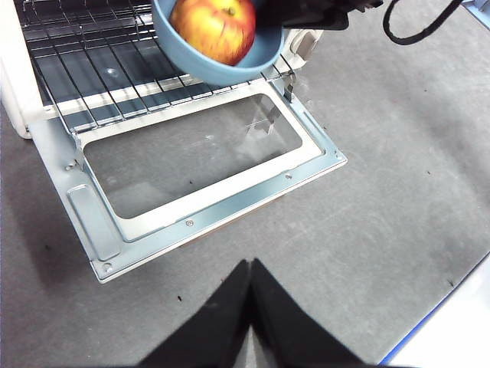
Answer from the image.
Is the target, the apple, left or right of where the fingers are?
left

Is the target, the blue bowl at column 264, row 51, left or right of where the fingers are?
right

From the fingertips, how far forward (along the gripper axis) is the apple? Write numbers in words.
twenty centimetres

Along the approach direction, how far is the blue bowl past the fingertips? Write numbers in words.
twenty-three centimetres

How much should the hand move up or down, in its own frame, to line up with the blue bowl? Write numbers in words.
up by seven centimetres

